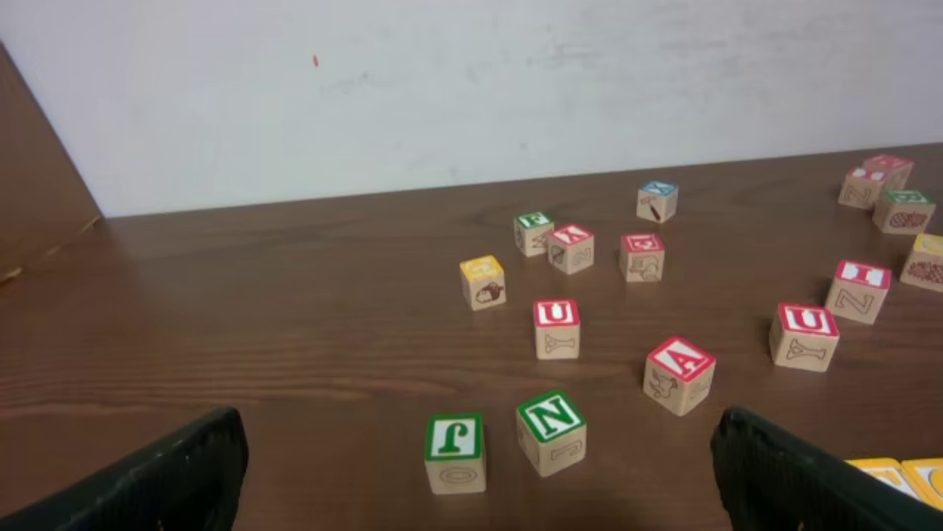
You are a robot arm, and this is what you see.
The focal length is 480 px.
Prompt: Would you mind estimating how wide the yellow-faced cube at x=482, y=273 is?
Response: Maybe 3.4 cm.

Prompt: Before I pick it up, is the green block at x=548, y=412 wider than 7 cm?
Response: No.

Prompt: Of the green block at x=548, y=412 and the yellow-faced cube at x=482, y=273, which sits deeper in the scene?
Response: It would be the yellow-faced cube.

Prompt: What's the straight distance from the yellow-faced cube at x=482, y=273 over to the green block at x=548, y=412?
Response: My estimate is 14.7 cm.

